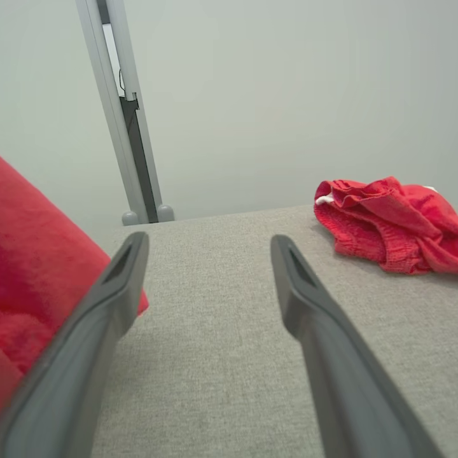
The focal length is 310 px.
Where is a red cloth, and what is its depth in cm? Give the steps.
Pixel: (396, 226)
Edges: (422, 273), (444, 200)
Size in pixels = √((444 - 422)² + (273 - 200)²) = 76 px
True size ≈ 6.5 cm
Depth = focal length · true size / size in pixels = 310 · 6.5 / 76 = 26.5 cm
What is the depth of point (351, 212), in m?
0.294
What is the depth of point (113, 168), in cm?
69.1
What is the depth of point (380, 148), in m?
0.706
